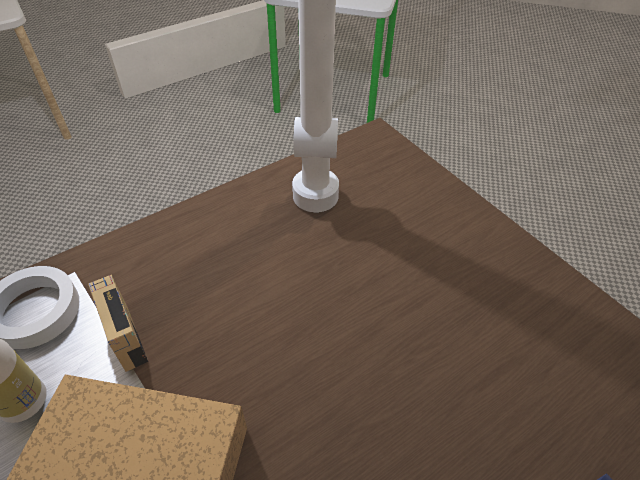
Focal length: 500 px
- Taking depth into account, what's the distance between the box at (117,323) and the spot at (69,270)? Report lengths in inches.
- About 7.3 inches
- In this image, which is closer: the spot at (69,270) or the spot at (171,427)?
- The spot at (171,427)
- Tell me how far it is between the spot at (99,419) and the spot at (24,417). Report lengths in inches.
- About 4.7 inches
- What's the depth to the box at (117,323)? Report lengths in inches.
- About 21.5 inches
